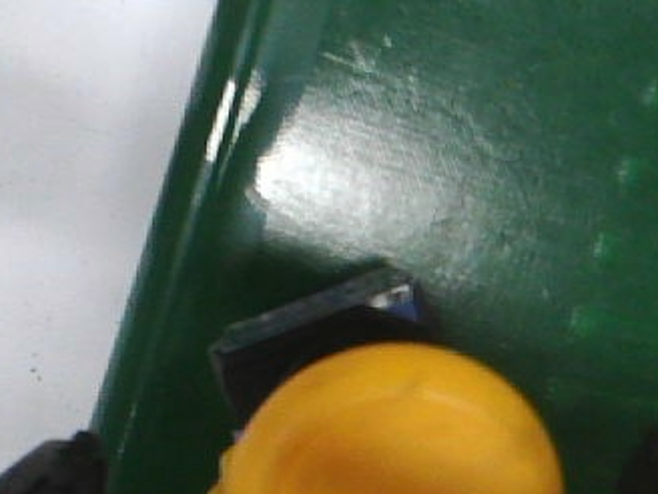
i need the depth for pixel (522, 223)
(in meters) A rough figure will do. It's about 0.18 meters away.
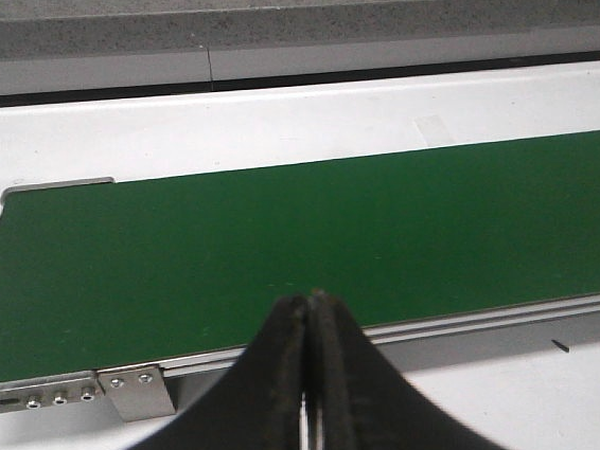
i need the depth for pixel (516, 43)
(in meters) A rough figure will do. It's about 0.59 meters away.
